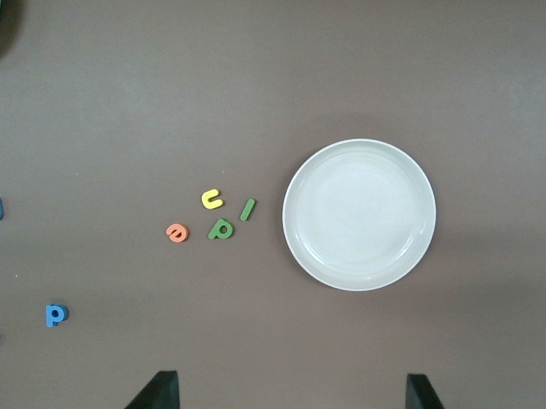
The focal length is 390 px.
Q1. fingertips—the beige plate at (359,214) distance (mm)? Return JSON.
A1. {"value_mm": 375}

